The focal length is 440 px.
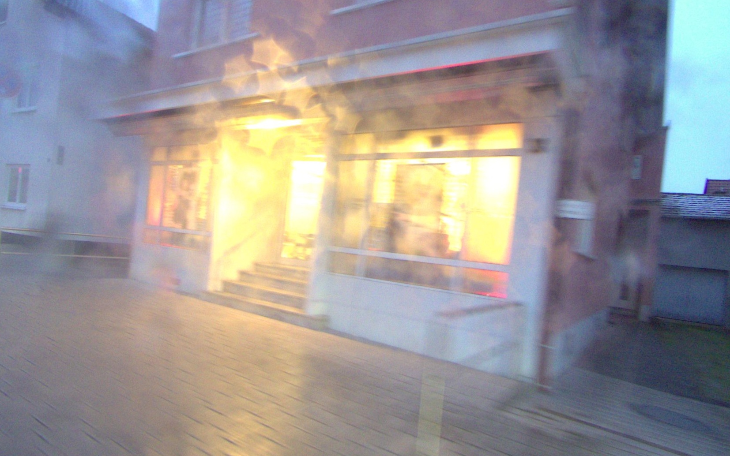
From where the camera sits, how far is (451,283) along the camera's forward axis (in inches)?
219

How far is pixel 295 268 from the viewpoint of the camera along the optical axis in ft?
27.0

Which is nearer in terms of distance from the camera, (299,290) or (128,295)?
(299,290)

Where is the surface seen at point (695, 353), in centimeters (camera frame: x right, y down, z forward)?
(818, 299, 1070)

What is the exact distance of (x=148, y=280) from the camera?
362 inches

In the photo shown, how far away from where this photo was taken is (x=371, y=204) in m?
6.31

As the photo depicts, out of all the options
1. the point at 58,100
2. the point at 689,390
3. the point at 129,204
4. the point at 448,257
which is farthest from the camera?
the point at 129,204

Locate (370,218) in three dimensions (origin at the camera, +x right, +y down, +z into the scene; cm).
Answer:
(7, -12, 627)

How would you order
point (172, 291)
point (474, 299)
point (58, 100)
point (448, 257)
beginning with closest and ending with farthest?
point (474, 299) → point (448, 257) → point (172, 291) → point (58, 100)

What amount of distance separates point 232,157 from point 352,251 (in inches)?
125

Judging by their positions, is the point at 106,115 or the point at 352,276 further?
the point at 106,115

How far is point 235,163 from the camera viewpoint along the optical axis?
8.04 metres

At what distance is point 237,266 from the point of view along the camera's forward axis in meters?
8.10

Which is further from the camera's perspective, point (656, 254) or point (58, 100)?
point (656, 254)

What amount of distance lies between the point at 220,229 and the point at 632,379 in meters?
7.47

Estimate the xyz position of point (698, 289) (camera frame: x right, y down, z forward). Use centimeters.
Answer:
(1278, 227, 1669)

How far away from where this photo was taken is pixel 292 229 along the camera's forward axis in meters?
8.64

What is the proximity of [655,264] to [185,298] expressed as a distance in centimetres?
1556

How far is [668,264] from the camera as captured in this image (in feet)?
56.3

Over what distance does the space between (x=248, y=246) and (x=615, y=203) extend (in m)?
9.48

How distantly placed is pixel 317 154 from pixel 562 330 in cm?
512

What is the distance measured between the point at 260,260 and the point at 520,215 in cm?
514

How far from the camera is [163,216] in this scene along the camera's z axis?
9216 millimetres
